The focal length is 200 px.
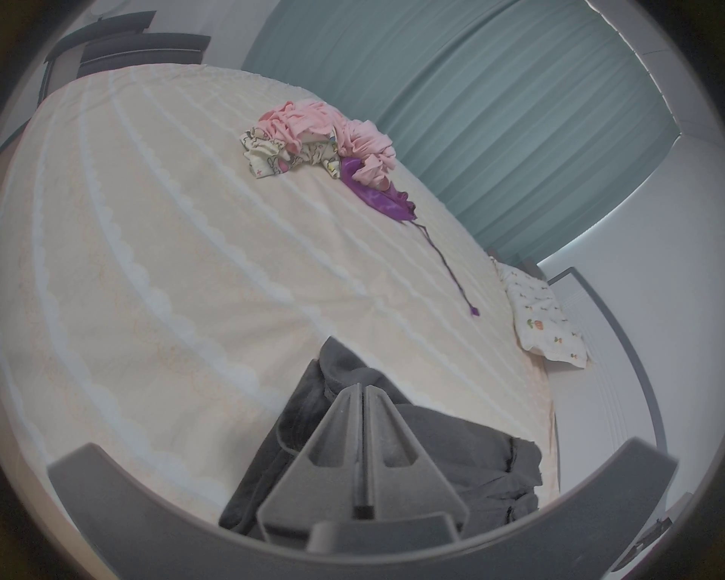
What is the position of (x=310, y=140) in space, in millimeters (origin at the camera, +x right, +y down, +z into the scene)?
(-90, -263, 286)

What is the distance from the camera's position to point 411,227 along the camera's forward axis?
465 mm

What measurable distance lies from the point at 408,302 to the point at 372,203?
227 millimetres

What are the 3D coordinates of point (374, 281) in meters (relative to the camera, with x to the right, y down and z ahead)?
(0.015, -0.012, 0.261)

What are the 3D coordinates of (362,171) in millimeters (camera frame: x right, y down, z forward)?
(0, -229, 343)

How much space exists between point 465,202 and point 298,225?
147.6cm

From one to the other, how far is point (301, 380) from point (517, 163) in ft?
5.52

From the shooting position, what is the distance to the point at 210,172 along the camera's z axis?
18.1 cm

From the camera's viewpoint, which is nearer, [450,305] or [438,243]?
[450,305]

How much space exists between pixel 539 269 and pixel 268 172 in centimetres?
173.2

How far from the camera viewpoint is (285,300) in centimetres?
16.9

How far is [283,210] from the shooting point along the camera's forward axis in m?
0.23

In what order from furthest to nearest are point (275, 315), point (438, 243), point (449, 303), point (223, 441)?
point (438, 243), point (449, 303), point (275, 315), point (223, 441)

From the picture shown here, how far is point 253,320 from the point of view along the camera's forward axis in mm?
141

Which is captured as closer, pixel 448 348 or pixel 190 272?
pixel 190 272

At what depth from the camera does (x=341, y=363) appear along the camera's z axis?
0.16m

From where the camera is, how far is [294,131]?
239 mm

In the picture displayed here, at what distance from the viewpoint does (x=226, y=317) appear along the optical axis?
0.422ft

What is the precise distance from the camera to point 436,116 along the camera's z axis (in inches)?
39.95

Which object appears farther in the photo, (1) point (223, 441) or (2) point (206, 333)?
(2) point (206, 333)

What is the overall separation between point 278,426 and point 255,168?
0.30 meters

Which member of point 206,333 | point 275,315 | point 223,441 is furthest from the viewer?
point 275,315

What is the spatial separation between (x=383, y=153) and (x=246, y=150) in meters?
0.26
